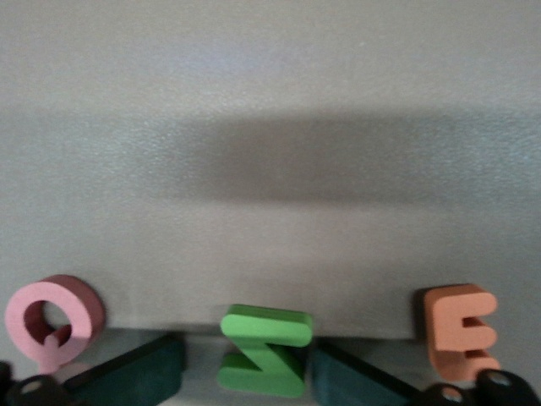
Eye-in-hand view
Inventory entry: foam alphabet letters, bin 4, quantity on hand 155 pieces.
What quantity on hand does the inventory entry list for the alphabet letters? The entry lists 155 pieces on hand.
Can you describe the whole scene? A pink, a green and an orange letter-shaped piece are spread out in a row on a smooth gray-beige surface. Two dark gripper fingers reach in from the bottom, on either side of the green piece. A soft, darker band of shadow runs across the otherwise empty surface above them.
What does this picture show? It shows three colorful toy letters on a plain grayish surface, with the dark jaws of a gripper at the bottom edge.
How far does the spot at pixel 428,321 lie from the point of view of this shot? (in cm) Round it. 11 centimeters
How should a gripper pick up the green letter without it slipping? Close the jaws gently on two opposite sides of the letter and lift it slowly.
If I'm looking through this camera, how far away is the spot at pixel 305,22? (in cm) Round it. 10 centimeters
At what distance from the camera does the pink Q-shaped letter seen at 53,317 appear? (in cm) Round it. 13 centimeters
